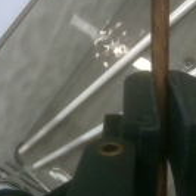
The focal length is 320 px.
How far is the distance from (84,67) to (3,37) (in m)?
0.076

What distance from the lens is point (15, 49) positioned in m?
0.197

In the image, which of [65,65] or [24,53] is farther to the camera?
[65,65]

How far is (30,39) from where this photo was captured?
7.91 inches

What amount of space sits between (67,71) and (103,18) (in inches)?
1.97

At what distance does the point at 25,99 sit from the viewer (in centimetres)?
23.0

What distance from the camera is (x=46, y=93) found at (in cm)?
24.3

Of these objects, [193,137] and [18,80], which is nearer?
[193,137]

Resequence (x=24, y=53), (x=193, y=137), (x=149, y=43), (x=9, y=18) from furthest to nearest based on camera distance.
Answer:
(x=9, y=18) → (x=149, y=43) → (x=24, y=53) → (x=193, y=137)

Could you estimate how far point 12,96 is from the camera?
0.715ft

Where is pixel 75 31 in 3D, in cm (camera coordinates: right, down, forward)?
(-1.5, -4.8, 23.0)

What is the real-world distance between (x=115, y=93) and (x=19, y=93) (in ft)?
0.215

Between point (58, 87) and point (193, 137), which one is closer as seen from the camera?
point (193, 137)

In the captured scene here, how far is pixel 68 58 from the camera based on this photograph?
240mm

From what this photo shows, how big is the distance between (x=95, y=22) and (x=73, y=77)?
0.045 metres

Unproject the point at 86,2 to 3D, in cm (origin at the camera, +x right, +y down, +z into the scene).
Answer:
(-0.8, -6.7, 22.1)

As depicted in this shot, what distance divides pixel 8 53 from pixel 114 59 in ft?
0.263

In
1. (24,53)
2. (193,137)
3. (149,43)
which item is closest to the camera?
(193,137)

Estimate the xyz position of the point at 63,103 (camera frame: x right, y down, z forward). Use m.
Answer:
(-0.025, 0.004, 0.244)

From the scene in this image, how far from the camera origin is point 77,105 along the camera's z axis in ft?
0.783

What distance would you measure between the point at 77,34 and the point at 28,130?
79 mm

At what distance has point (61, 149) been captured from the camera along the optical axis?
23.3 centimetres

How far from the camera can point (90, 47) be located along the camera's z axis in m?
0.251
